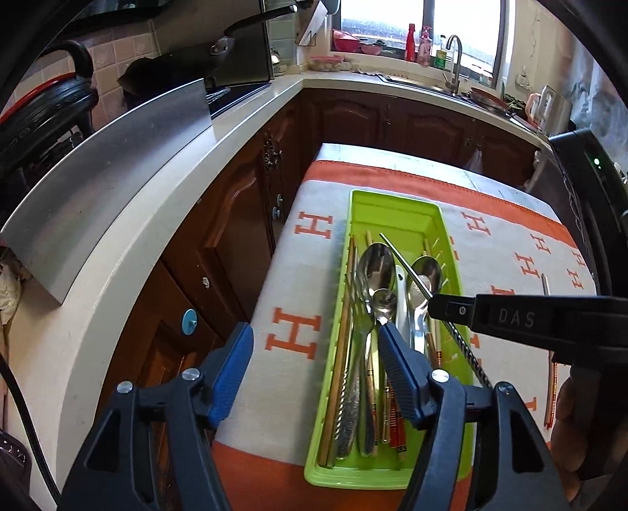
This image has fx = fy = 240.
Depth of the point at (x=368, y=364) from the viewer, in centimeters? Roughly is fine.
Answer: 19
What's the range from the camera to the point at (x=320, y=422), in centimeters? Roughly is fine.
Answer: 13
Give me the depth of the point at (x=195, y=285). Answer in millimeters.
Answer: 308
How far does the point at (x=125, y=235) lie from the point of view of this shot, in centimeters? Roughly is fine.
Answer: 17
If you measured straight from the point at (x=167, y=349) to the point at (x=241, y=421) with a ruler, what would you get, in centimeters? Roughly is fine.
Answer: 15
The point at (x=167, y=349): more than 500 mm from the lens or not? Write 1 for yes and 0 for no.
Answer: 0
